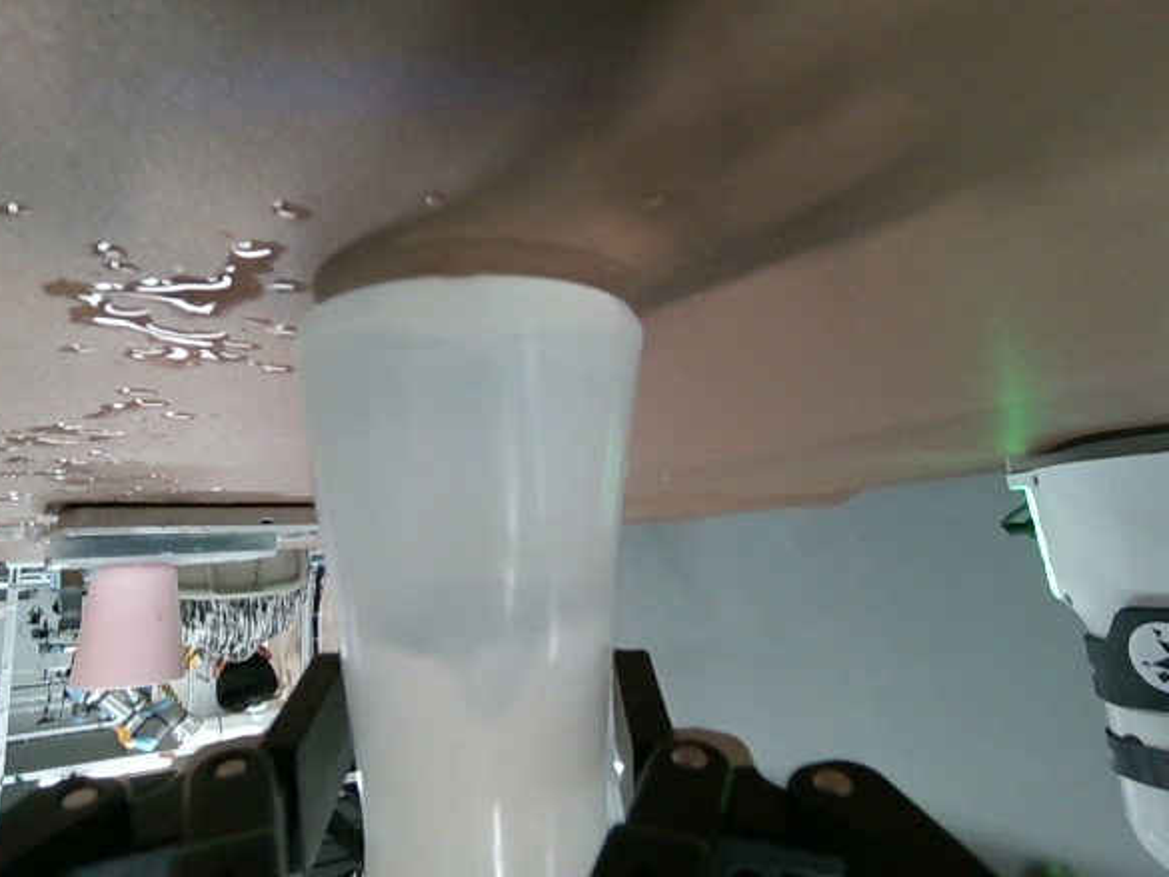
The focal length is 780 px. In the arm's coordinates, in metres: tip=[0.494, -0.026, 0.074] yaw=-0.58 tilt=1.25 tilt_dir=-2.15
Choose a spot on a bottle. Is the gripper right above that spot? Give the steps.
Bottle: at (468, 580)
Going straight down, the gripper lands at: (475, 330)
Error right in the image ≈ 0.001 m
Error up in the image ≈ 0.042 m (measured parallel to the ground, though from here the point appears below the landing spot)
Image right, in the arm's axes = (cos(yaw), sin(yaw)) = (cos(-0.58), sin(-0.58)) = (0.836, -0.548)
Image up, in the arm's axes = (-sin(yaw), cos(yaw)) = (0.548, 0.836)
Move = error right * image right + error up * image up = 0.001 * (0.836, -0.548) + 0.042 * (0.548, 0.836) = (0.024, 0.035) m
New position = tip + move = (0.494, -0.026) + (0.024, 0.035) = (0.518, 0.009) m
Length of the move = sqrt(0.024^2 + 0.035^2) = 0.042 m
Lined up (within 0.02 m)? 0.042 >= 0.02, so no
